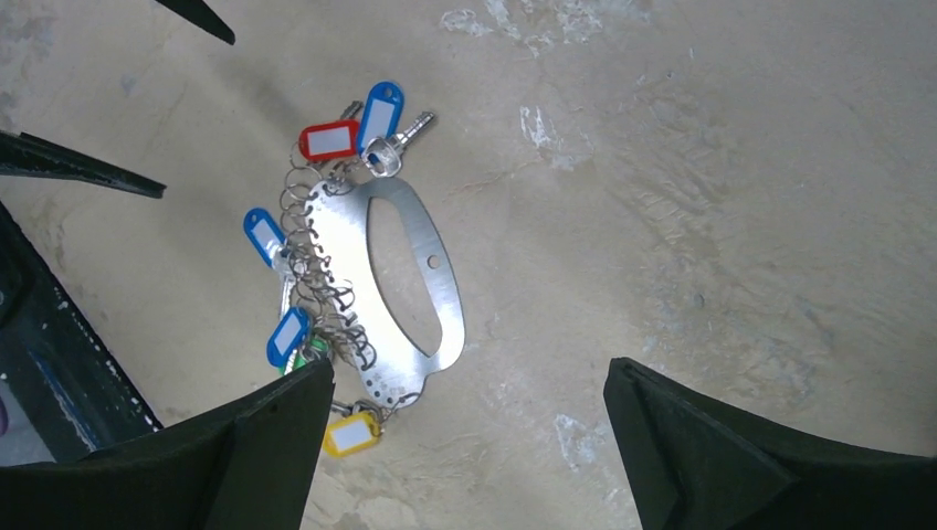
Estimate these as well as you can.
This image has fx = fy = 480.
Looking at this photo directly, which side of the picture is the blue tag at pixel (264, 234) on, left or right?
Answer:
left
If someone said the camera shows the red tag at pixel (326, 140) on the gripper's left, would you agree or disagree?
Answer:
agree
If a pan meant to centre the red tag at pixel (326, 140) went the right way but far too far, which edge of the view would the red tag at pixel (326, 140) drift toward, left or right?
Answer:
right
